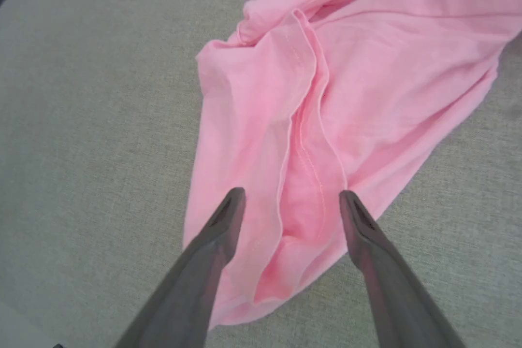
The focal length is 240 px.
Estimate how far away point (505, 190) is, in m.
0.126
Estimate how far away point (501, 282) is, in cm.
11.9
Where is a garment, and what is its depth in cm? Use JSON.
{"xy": [343, 81], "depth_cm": 12.7}
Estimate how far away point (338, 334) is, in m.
0.131
